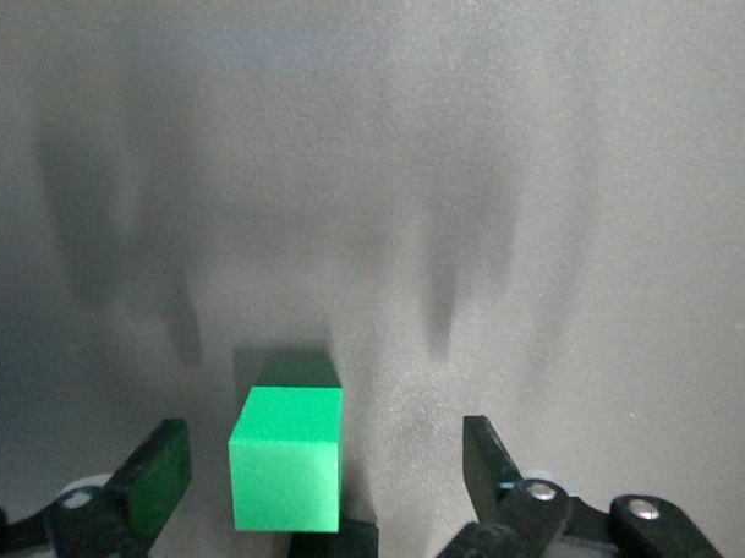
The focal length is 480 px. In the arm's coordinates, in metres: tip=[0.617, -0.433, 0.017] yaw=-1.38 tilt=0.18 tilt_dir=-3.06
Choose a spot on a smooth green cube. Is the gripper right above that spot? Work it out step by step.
Smooth green cube: pixel (285, 472)
Going straight down, the gripper lands at: (327, 448)
Gap right in the image ≈ -0.012 m
Gap up in the image ≈ 0.004 m
Image right, in the arm's axes = (cos(yaw), sin(yaw)) = (cos(-1.38), sin(-1.38)) = (0.190, -0.982)
Image up, in the arm's axes = (-sin(yaw), cos(yaw)) = (0.982, 0.190)
Move = gap right × image right + gap up × image up = -0.012 × (0.190, -0.982) + 0.004 × (0.982, 0.190) = (0.002, 0.013) m
Goal = tip + move = (0.617, -0.433) + (0.002, 0.013) = (0.619, -0.420) m
Distance to move = √(0.002² + 0.013²) = 0.013 m
Lined up (within 0.02 m)? 0.013 < 0.02, so yes
